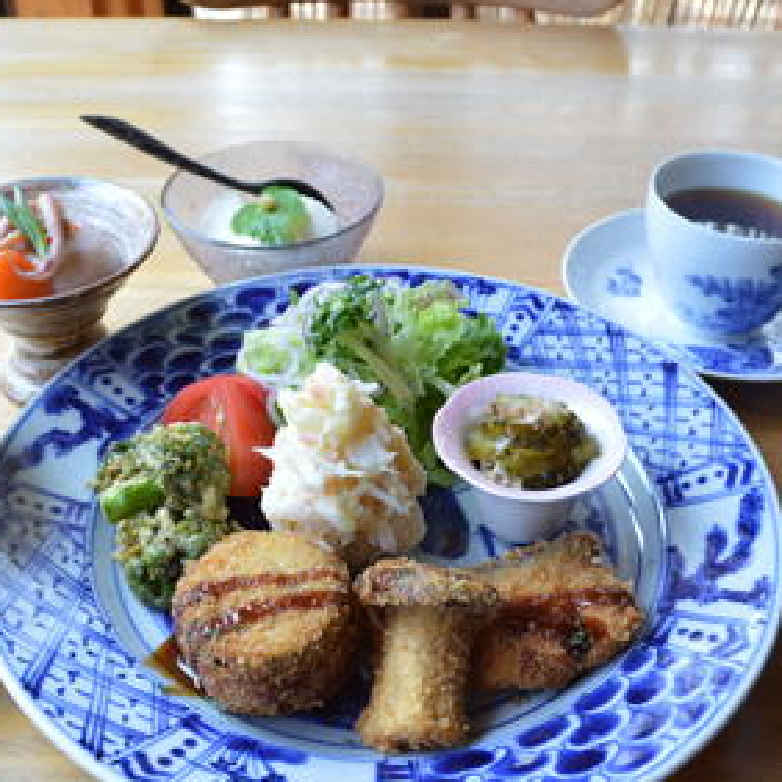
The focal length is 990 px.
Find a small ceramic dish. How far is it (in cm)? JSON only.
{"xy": [45, 314], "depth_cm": 38.9}
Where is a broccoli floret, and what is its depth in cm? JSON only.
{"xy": [164, 503], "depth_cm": 35.2}
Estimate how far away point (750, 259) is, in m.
0.398
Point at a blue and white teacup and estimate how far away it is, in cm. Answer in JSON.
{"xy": [733, 248], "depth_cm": 39.8}
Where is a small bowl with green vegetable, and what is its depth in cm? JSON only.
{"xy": [273, 212], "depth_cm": 46.5}
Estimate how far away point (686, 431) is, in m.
0.384
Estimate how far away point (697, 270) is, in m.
0.412
